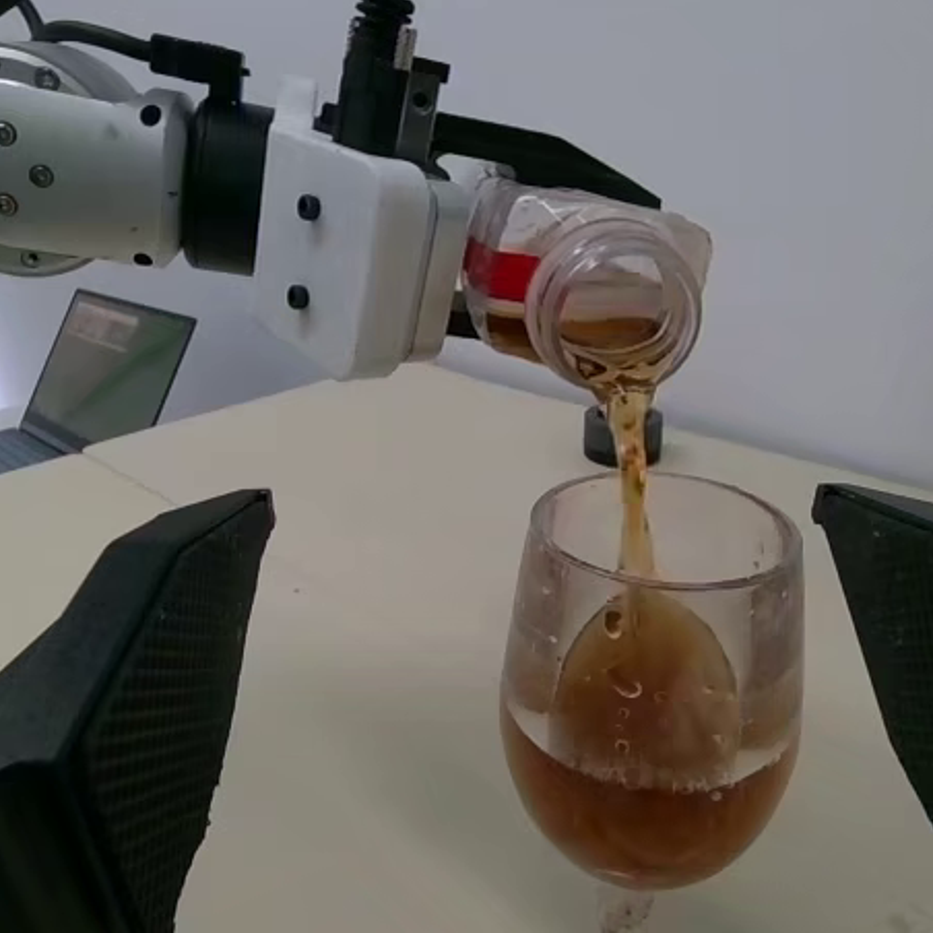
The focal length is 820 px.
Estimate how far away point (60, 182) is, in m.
0.206
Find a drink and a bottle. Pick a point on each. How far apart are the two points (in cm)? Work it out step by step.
Drink: at (651, 830), depth ≈ 16.6 cm
Bottle: at (583, 283), depth ≈ 16.6 cm
Offset in the image plane ≈ 11.3 cm
Depth offset = 16.6 - 16.6 = 0.0 cm
Total distance = √(offset in the image plane² + depth offset²) = √(11.3² + 0.0²) = 11.3 cm
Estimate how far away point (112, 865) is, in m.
0.062
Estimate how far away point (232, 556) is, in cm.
8.7
